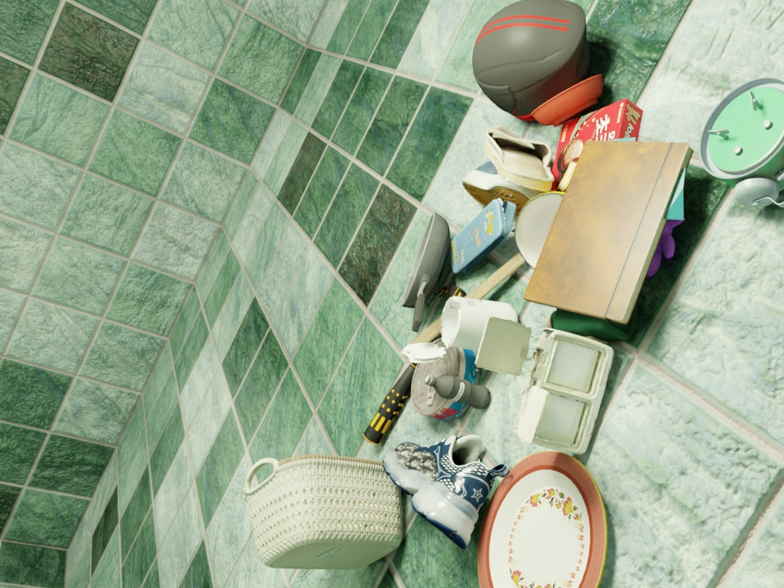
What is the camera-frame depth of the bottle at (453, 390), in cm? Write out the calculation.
Edge pixels: (424, 379), (490, 401)
Physical size across the line of sight ≈ 10.4 cm
Size in the image = √((490 − 424)² + (401 − 379)²) = 70 px
Focal length ≈ 750 px
Depth = focal length × physical size / size in the image = 750 × 10.4 / 70 = 111.4 cm
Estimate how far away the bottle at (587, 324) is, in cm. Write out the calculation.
Edge pixels: (548, 323), (636, 328)
Physical size across the line of sight ≈ 11.5 cm
Size in the image = √((636 − 548)² + (328 − 323)²) = 88 px
Depth = focal length × physical size / size in the image = 750 × 11.5 / 88 = 98.0 cm
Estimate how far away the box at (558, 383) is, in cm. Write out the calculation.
Edge pixels: (579, 334), (549, 449)
Physical size across the line of sight ≈ 14.0 cm
Size in the image = √((579 − 549)² + (449 − 334)²) = 119 px
Depth = focal length × physical size / size in the image = 750 × 14.0 / 119 = 88.2 cm
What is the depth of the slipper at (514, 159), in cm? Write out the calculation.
Edge pixels: (483, 149), (553, 175)
Physical size across the line of sight ≈ 11.5 cm
Size in the image = √((553 − 483)² + (175 − 149)²) = 75 px
Depth = focal length × physical size / size in the image = 750 × 11.5 / 75 = 115.0 cm
